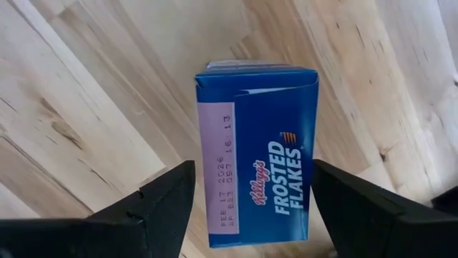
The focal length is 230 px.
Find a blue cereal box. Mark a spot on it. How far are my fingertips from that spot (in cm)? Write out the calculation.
Where the fingertips would meet: pixel (256, 168), depth ≈ 10.9 cm
Blue cereal box: pixel (258, 96), depth ≈ 8.3 cm
Forward = object depth - fingertip depth = 8.3 - 10.9 = -2.6 cm
Right of the fingertips ≈ -0.2 cm
Down from the fingertips ≈ -3.0 cm
Distance = sqrt(forward^2 + right^2 + down^2) = sqrt((-2.6)^2 + (-0.2)^2 + (-3.0)^2) = 4.0 cm
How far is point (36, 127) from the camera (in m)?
0.197
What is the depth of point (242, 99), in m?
0.083
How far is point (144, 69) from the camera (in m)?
0.188
